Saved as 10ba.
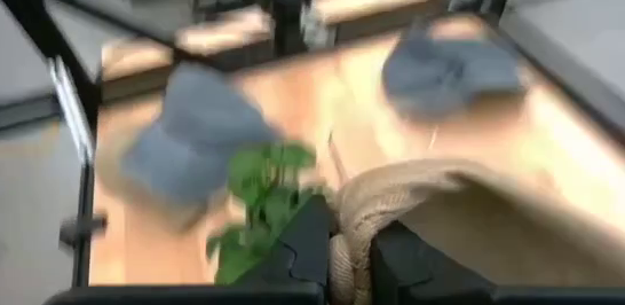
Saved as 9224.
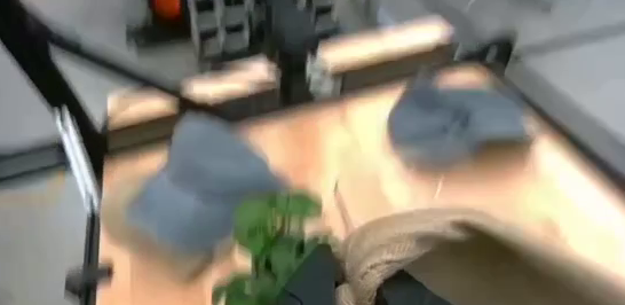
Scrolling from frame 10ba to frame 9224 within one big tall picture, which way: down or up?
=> up
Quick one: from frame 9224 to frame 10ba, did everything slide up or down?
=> up
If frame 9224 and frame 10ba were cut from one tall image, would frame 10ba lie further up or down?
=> down
